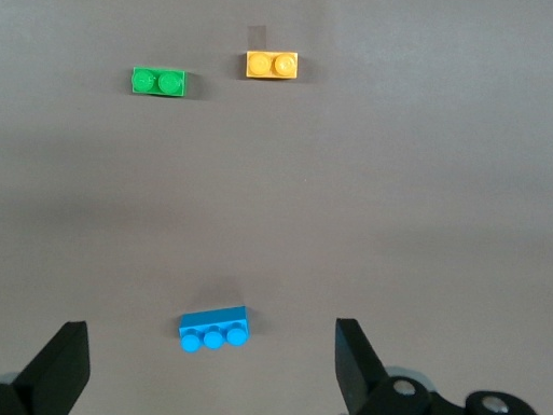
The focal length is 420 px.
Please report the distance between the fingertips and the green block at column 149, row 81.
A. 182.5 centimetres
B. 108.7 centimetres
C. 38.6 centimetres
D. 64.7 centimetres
C
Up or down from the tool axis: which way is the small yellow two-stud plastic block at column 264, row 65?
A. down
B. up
B
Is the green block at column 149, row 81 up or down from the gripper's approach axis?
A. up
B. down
A
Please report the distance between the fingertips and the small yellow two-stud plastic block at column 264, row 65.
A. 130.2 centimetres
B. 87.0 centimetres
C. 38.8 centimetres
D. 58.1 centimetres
C
